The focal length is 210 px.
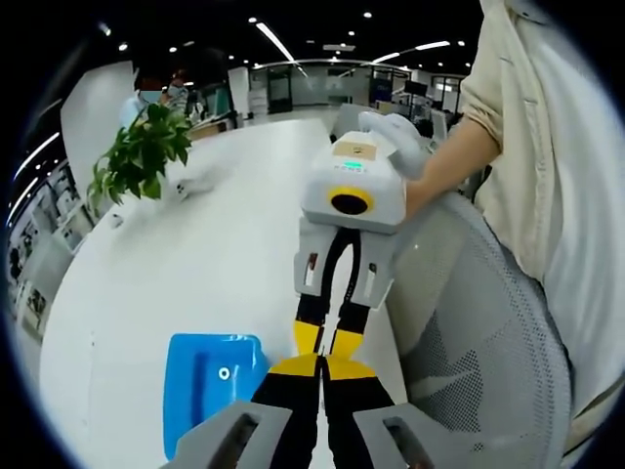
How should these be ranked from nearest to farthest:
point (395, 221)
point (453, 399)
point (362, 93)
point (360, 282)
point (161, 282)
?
point (395, 221), point (360, 282), point (453, 399), point (161, 282), point (362, 93)

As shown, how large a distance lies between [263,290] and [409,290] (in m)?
0.225

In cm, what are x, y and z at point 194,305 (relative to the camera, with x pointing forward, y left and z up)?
(28.0, 21.2, -8.2)

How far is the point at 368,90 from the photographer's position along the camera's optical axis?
4219 mm

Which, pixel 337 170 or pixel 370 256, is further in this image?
pixel 370 256

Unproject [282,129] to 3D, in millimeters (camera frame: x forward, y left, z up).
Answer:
(1084, 261, 774)

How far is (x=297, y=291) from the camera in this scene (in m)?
0.161

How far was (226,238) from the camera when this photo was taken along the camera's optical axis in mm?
387

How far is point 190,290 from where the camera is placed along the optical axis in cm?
29.9

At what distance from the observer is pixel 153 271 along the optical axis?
0.327 metres

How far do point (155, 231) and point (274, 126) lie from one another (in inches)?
44.35

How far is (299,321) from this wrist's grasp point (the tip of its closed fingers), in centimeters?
4.6

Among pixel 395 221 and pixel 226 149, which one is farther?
pixel 226 149

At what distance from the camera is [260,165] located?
0.653 metres

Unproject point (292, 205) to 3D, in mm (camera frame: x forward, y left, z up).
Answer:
(461, 75, 113)

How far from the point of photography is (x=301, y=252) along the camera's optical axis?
0.549 feet

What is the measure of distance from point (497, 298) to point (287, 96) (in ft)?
19.434

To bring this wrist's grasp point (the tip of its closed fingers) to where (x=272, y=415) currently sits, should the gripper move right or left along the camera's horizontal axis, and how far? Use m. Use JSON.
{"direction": "left", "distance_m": 0.020}

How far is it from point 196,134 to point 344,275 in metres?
2.362

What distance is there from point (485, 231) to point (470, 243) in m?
0.029

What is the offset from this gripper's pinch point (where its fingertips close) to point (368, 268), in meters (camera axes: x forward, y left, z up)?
(0.042, -0.030, 0.048)

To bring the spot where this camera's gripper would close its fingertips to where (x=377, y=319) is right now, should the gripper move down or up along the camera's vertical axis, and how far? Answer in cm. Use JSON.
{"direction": "down", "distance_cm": 3.0}

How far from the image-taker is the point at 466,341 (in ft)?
0.667

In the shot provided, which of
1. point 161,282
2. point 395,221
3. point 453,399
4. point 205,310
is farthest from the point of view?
point 161,282

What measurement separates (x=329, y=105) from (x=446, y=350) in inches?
237.10

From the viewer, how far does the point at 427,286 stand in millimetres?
274
